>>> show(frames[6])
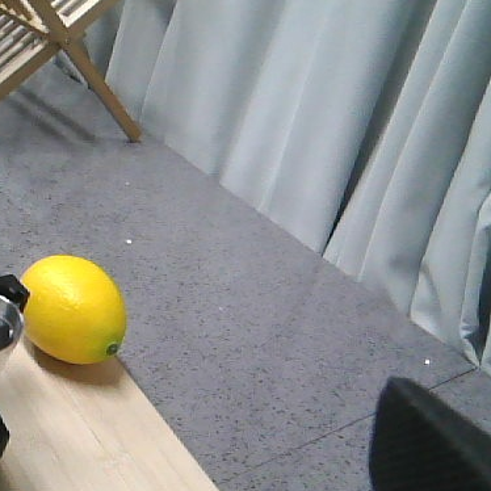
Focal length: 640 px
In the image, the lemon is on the left.
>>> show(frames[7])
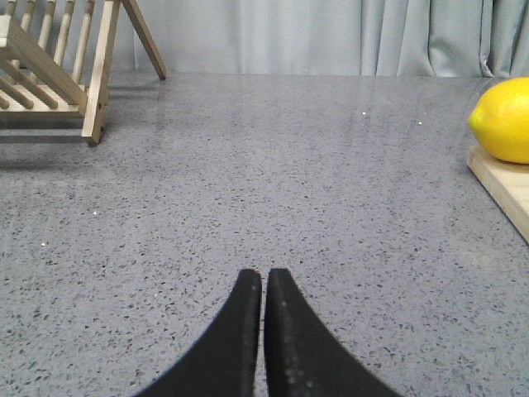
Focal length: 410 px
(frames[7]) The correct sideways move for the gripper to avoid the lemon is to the left.
